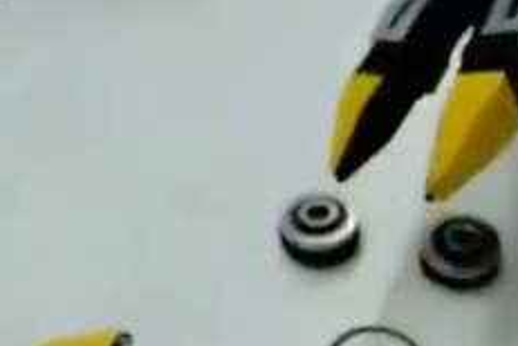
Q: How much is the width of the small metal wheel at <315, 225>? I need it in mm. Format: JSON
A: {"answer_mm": 39}
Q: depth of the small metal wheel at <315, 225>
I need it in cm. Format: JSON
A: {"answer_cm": 24.0}
